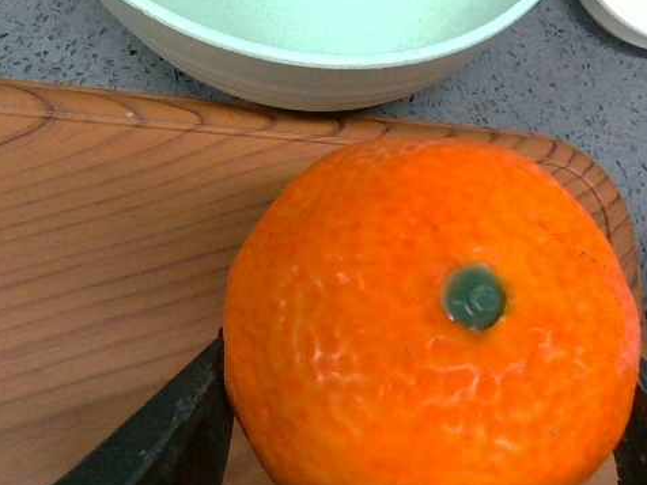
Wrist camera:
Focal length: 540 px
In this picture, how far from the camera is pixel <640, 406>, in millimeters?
around 82 millimeters
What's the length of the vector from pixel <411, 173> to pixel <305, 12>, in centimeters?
around 11.9 centimeters
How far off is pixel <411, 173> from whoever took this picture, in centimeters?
around 7.9 centimeters
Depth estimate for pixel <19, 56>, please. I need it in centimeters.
around 16.6 centimeters
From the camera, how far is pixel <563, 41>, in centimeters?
around 19.3 centimeters
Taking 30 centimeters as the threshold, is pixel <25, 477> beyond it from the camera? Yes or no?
no
